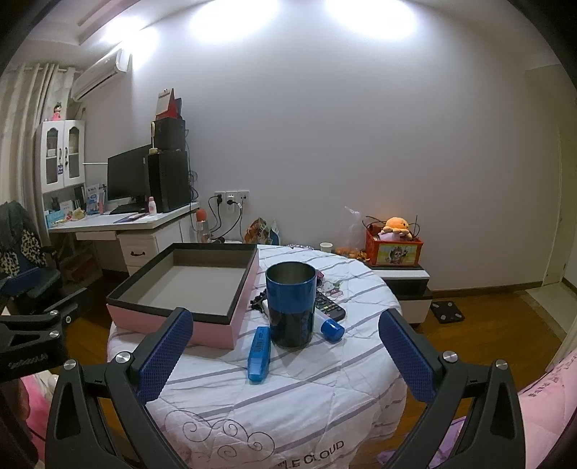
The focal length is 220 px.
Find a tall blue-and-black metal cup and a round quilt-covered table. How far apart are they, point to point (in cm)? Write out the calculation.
Tall blue-and-black metal cup: at (290, 304), depth ≈ 26.6 cm
Round quilt-covered table: at (289, 389), depth ≈ 22.0 cm
Gap across the image ≈ 9.5 cm
Depth gap = 26.6 - 22.0 = 4.6 cm
Total distance = √(gap across the image² + depth gap²) = √(9.5² + 4.6²) = 10.6 cm
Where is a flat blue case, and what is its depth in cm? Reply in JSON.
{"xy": [259, 353], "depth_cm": 26.7}
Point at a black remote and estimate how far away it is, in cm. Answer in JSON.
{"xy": [329, 307], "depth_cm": 36.9}
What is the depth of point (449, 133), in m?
1.066
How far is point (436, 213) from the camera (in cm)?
126.5
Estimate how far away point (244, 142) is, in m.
1.289
